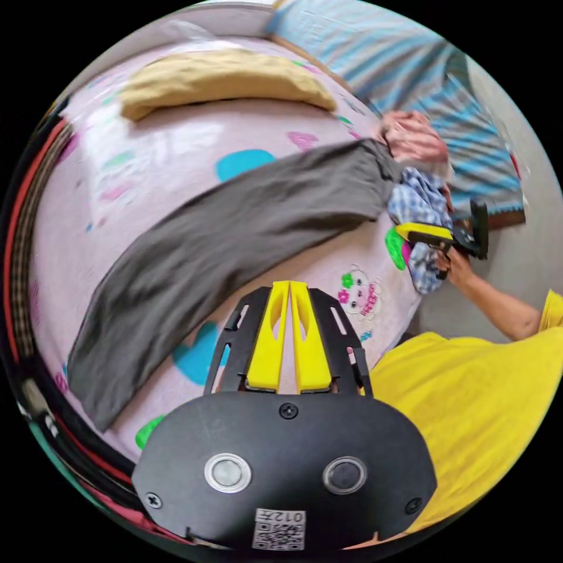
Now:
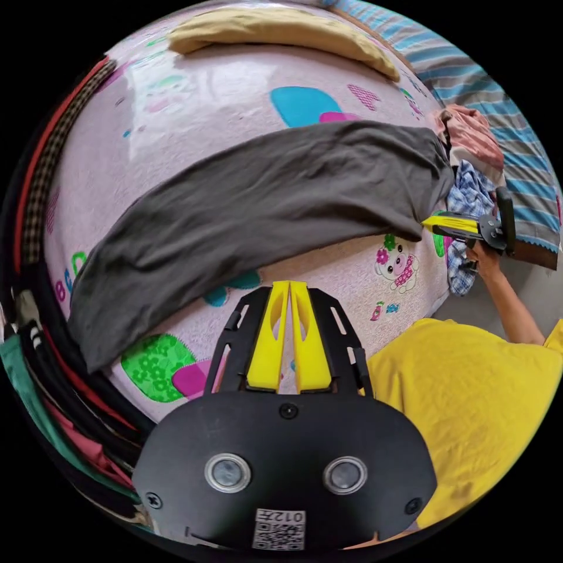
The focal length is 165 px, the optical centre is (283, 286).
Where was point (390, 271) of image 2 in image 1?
[354, 306]
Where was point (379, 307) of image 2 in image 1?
hidden
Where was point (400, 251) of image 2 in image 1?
[360, 284]
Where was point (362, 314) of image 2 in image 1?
hidden
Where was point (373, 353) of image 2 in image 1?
hidden
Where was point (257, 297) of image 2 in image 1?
on the gripper
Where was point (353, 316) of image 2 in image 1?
hidden
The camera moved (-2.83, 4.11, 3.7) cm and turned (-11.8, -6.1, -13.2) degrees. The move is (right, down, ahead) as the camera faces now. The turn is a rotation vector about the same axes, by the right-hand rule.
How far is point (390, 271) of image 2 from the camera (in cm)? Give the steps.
Same point in image 1: (354, 306)
Lens distortion: too large to triangulate
Estimated depth: about 27.8 cm
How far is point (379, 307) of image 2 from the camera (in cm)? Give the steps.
Same point in image 1: hidden, so can't triangulate
Estimated depth: about 28.7 cm
